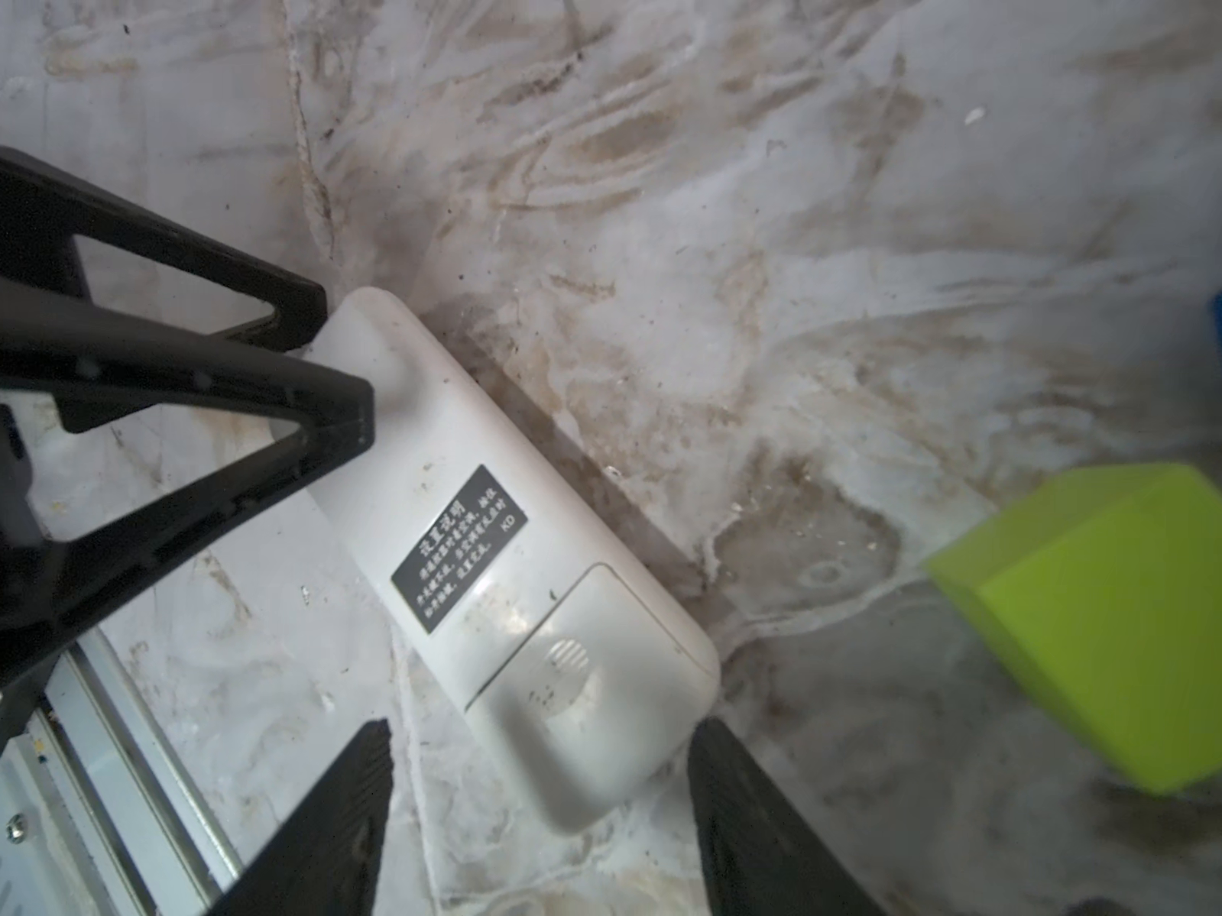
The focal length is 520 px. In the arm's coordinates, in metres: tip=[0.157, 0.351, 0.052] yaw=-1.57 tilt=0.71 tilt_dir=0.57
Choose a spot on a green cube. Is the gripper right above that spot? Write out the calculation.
Green cube: at (1121, 584)
Spot straight below the gripper: (566, 716)
Gap right in the picture: about 0.084 m
Gap up in the picture: about 0.031 m
Picture right, in the arm's axes = (cos(yaw), sin(yaw)) = (cos(-1.57), sin(-1.57)) = (0.001, -1.000)
Picture up, in the arm's axes = (-sin(yaw), cos(yaw)) = (1.000, 0.001)
Move = gap right * picture right + gap up * picture up = 0.084 * (0.001, -1.000) + 0.031 * (1.000, 0.001) = (0.031, -0.084) m
New position = tip + move = (0.157, 0.351) + (0.031, -0.084) = (0.188, 0.267) m
Length of the move = sqrt(0.031^2 + (-0.084)^2) = 0.090 m
Lined up (within 0.02 m)? 0.090 >= 0.02, so no
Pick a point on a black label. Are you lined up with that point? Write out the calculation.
Black label: at (479, 523)
Spot straight below the gripper: (566, 716)
Gap right in the picture: about -0.021 m
Gap up in the picture: about 0.037 m
Picture right, in the arm's axes = (cos(yaw), sin(yaw)) = (cos(-1.57), sin(-1.57)) = (0.001, -1.000)
Picture up, in the arm's axes = (-sin(yaw), cos(yaw)) = (1.000, 0.001)
Move = gap right * picture right + gap up * picture up = -0.021 * (0.001, -1.000) + 0.037 * (1.000, 0.001) = (0.037, 0.021) m
New position = tip + move = (0.157, 0.351) + (0.037, 0.021) = (0.194, 0.372) m
Length of the move = sqrt(0.037^2 + 0.021^2) = 0.043 m
Lined up (within 0.02 m)? 0.043 >= 0.02, so no
